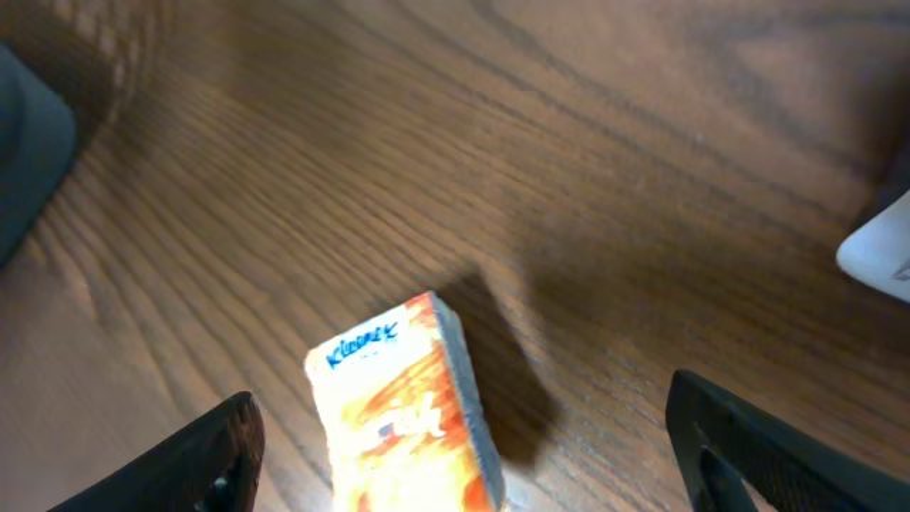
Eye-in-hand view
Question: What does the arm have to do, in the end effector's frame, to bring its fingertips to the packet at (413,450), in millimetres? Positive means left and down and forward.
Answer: 11, 37, 27

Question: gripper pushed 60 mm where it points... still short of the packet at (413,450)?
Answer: Nope

